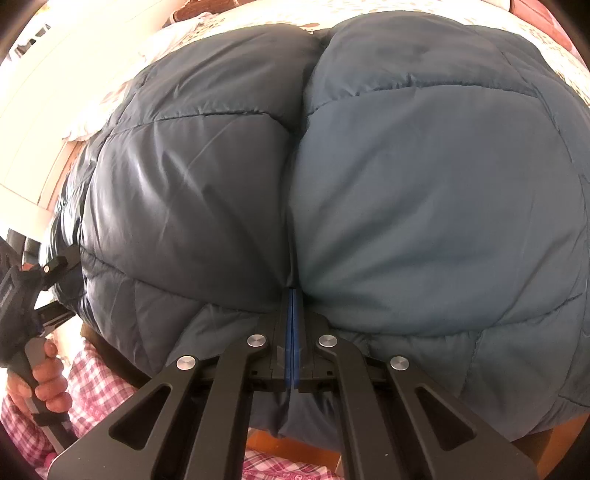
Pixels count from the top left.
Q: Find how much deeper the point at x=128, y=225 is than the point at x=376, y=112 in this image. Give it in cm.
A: About 2.1 cm.
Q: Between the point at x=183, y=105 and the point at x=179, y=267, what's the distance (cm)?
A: About 9.6 cm.
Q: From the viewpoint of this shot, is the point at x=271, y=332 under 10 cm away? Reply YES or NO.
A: YES.
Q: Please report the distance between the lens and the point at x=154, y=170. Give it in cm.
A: About 10.2 cm.
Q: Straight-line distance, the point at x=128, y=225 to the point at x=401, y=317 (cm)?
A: About 14.2 cm.
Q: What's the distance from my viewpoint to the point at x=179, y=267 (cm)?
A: About 10.1 cm.
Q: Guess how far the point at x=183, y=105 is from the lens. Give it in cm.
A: About 10.8 cm.
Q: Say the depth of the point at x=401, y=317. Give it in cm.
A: About 7.9 cm.
